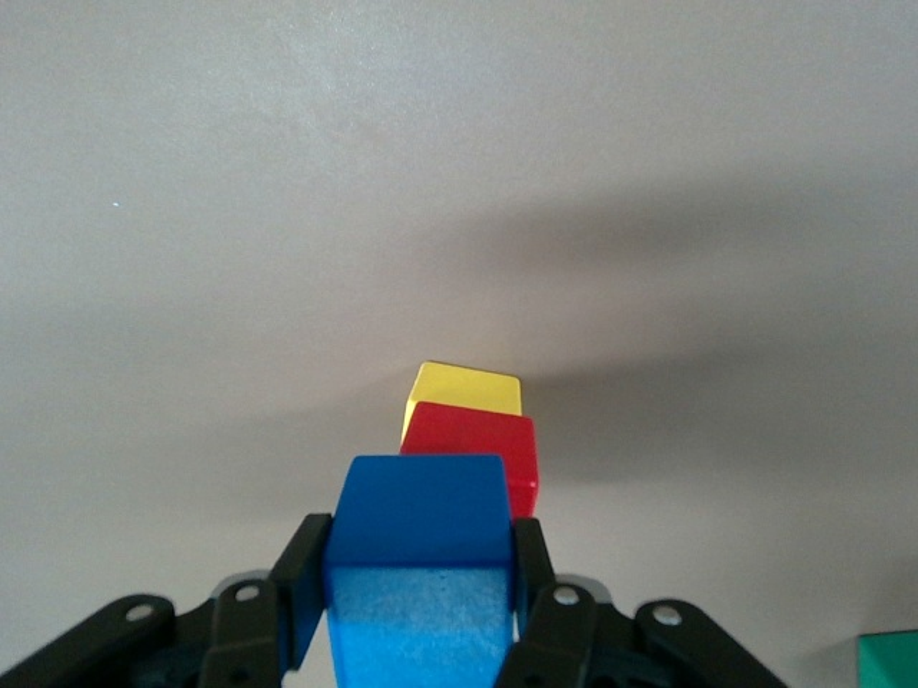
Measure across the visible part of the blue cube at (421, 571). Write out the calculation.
Actual span ~ 4.6 cm
Edges: (324, 571), (512, 571)
Span in the image = 512 - 324 = 188 px
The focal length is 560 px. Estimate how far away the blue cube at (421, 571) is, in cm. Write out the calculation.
Depth = focal length * actual span / span in the image = 560 * 4.6 / 188 = 13.7 cm
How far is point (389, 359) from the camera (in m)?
0.276
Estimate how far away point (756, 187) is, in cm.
23.8
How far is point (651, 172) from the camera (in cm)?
23.9
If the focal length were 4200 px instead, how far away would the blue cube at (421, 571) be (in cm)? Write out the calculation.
Depth = focal length * actual span / span in the image = 4200 * 4.6 / 188 = 102.8 cm
